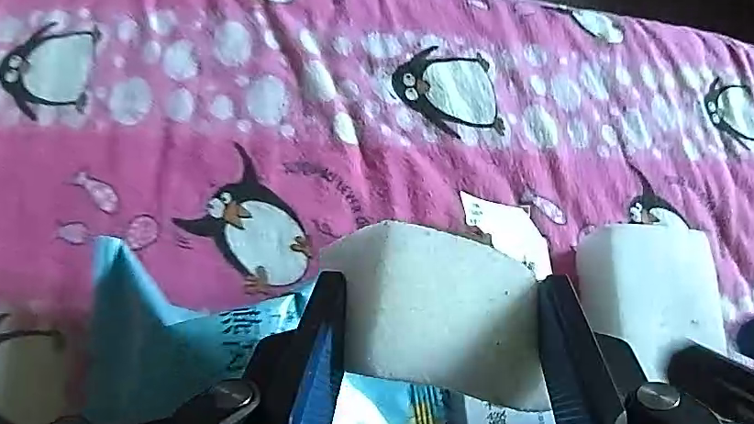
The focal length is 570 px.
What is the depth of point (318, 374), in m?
0.09
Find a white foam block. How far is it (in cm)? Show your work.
Pixel: (442, 311)
Edges: (422, 383), (457, 237)
Apparent size = sqrt((457 - 422)**2 + (383 - 237)**2) = 150 px
Actual size ~ 3.2 cm
Distance = focal length * actual size / apparent size = 570 * 3.2 / 150 = 12.2 cm
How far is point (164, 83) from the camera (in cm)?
22.3
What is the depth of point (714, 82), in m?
0.33
